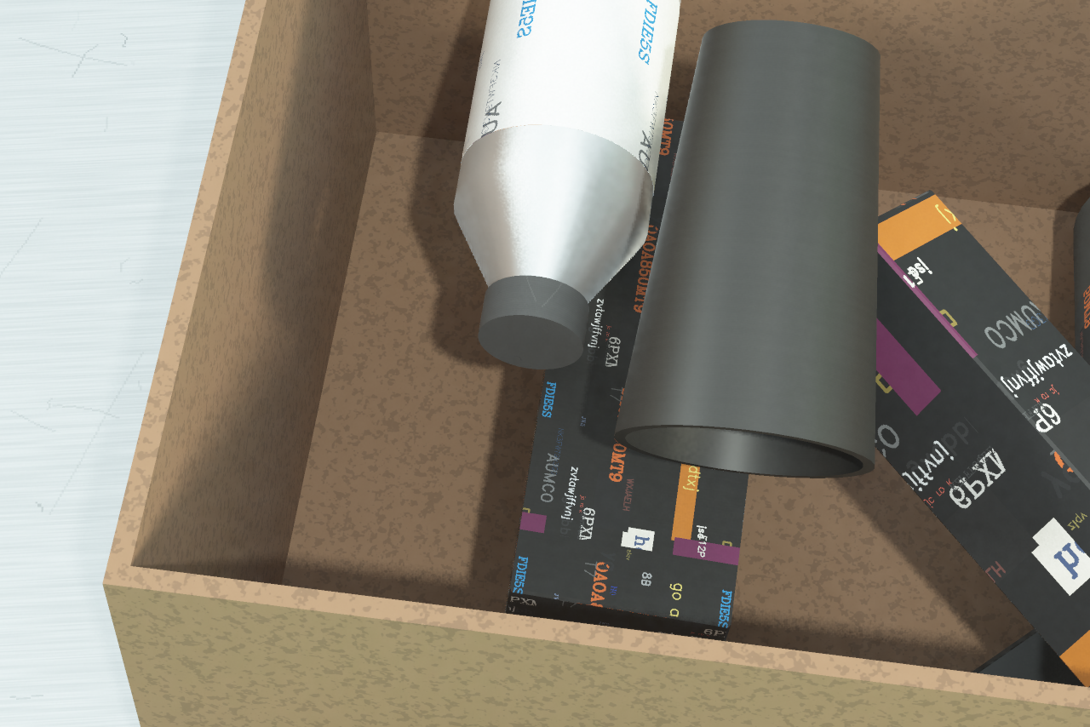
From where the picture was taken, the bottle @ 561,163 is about 83.1 centimeters away.
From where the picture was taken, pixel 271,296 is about 85.5 centimeters away.
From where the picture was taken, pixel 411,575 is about 94.3 centimeters away.
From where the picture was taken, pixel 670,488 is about 84.3 centimeters away.
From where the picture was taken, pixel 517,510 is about 95.6 centimeters away.
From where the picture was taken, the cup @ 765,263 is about 75.5 centimeters away.
